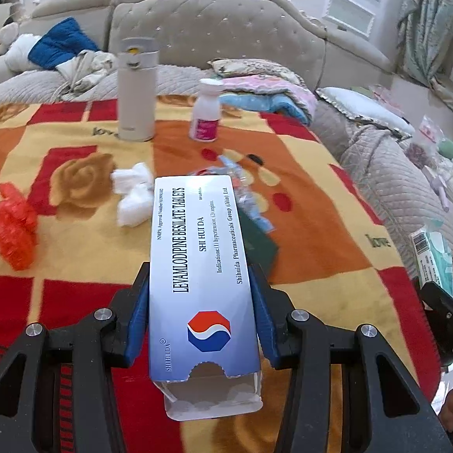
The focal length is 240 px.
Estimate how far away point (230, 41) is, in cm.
121.4
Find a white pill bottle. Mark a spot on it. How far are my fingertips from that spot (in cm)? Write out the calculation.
Where the fingertips would meet: at (200, 275), depth ~ 13.1 cm
White pill bottle: at (206, 112), depth ~ 37.3 cm
Ahead = object depth - fingertip depth = 37.3 - 13.1 = 24.2 cm
Right of the fingertips ~ 1.0 cm
Down from the fingertips ~ -20.0 cm
Straight-line distance = sqrt(ahead**2 + right**2 + down**2) = sqrt(24.2**2 + 1.0**2 + (-20.0)**2) = 31.4 cm
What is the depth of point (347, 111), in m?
1.181
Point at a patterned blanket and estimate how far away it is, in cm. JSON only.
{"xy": [9, 309], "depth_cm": 15.9}
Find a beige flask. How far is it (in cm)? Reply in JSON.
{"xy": [136, 90], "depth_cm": 32.1}
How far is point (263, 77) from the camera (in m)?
0.957
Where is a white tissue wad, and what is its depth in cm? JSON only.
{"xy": [132, 199], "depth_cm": 23.6}
